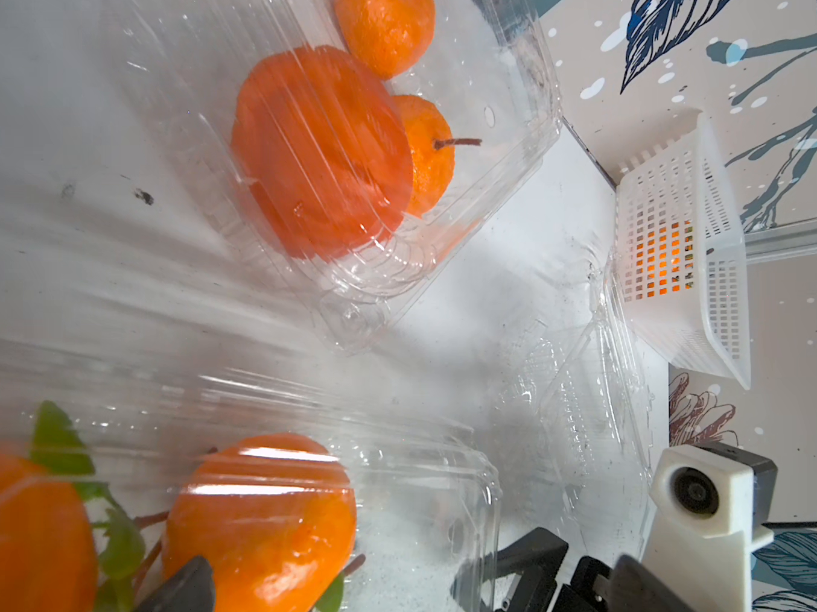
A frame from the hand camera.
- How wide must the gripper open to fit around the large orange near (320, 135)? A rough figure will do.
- ~0.06 meters.
